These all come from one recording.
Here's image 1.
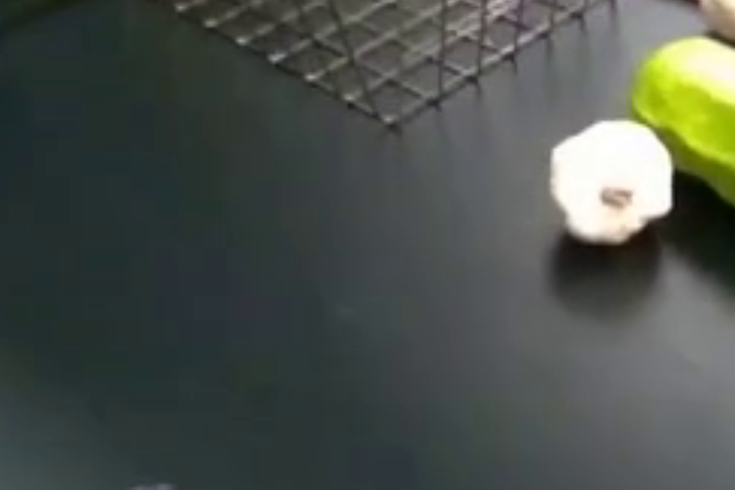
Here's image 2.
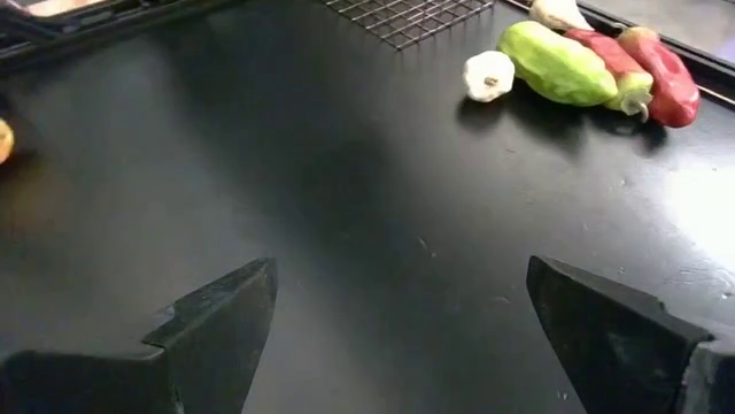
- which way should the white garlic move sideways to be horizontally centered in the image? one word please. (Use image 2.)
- Left
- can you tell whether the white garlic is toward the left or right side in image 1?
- Right
